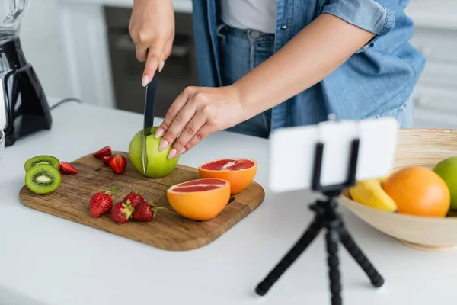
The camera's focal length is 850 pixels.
**Which is farther out, the banana at (372,194) or the knife?**
knife

**How far back from the lens is the whole orange (feet)? Leave out the unit.**
3.6

**whats closer to the camera the smartphone or the grapefruit half at (199,198)**
smartphone

**Determine whether the point at (26,91) is positioned farther from the camera than the point at (242,236).**
Yes.

**please estimate depth for the green apple at (153,155)
I need it in feet. Leave out the unit.**
4.6

**Next, the distance between the banana at (372,194) and the knife at (148,119). I need it in feet. Leave out the unit.**
1.6

**depth from camera for the point at (110,222)
I need it in feet. Leave out the unit.**
4.2

**Based on this photo, what's the distance between the whole orange at (418,192) and the grapefruit half at (199,198) (feet)? Leave out the unit.**
1.0

